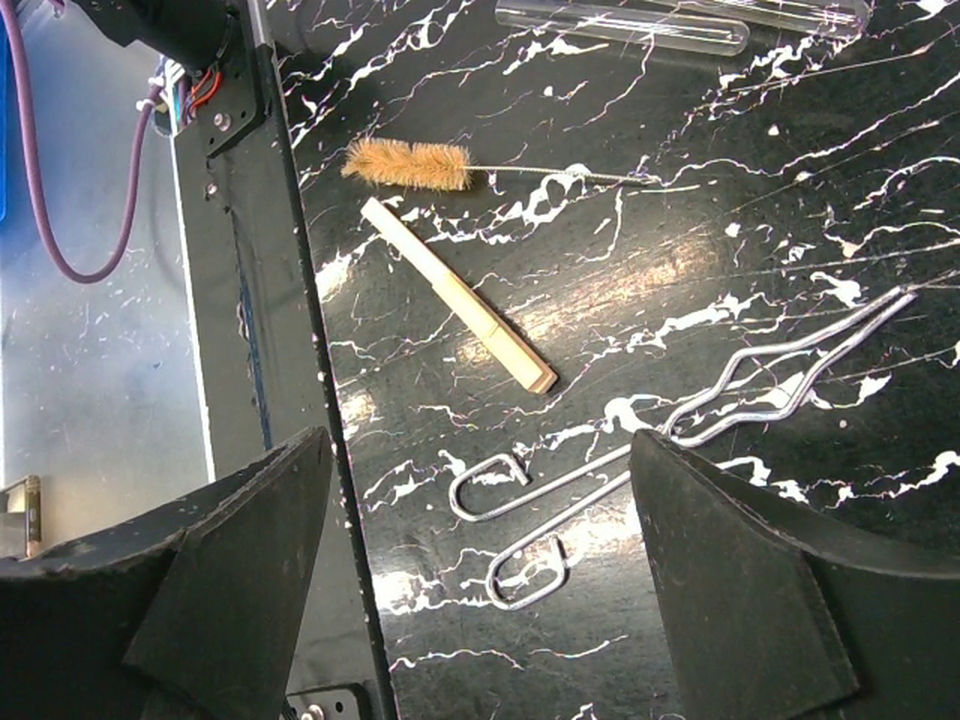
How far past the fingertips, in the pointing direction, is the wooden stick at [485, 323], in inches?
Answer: 5.6
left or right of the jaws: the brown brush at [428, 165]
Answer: left
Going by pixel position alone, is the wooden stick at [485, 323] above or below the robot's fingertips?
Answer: above
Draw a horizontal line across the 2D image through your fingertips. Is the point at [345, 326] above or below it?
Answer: above
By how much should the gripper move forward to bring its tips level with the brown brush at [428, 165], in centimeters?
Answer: 23.4
